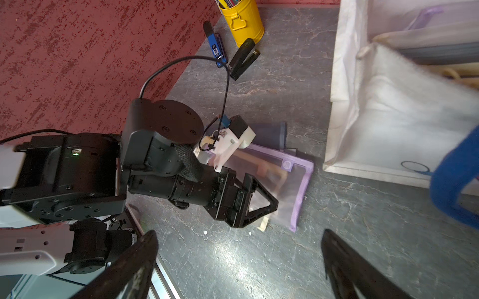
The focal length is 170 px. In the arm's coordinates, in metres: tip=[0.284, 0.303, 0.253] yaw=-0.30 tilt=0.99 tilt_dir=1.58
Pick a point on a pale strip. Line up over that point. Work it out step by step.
Pale strip: pixel (264, 222)
Going straight down, the gripper lands at: (296, 237)
Error right in the image: about -0.054 m
Error up in the image: about 0.023 m
Image right, in the arm's axes = (cos(yaw), sin(yaw)) = (cos(-0.30), sin(-0.30)) = (0.955, -0.296)
Image up, in the arm's axes = (-sin(yaw), cos(yaw)) = (0.296, 0.955)
Move = error right * image right + error up * image up = -0.054 * (0.955, -0.296) + 0.023 * (0.296, 0.955) = (-0.045, 0.038) m
New position = tip + move = (0.284, 0.303) + (-0.045, 0.038) = (0.239, 0.341) m
Length of the move = sqrt((-0.045)^2 + 0.038^2) = 0.059 m
Lined up before the move (within 0.02 m)? 0.059 >= 0.02, so no
